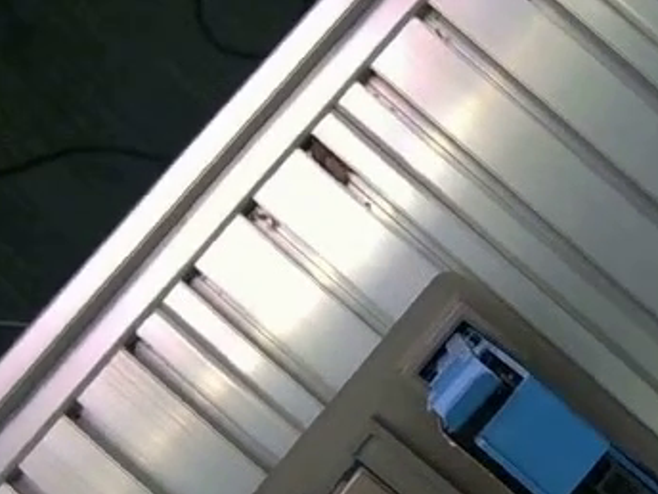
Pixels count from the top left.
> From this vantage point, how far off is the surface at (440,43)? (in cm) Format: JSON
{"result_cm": 34.7}
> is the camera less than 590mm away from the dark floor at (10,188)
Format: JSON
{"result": false}
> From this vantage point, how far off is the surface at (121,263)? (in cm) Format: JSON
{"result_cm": 35.8}
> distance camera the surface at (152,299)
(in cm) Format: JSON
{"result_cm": 35.7}
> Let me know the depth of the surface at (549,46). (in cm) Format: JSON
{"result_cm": 34.0}
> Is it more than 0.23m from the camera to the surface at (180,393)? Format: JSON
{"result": true}
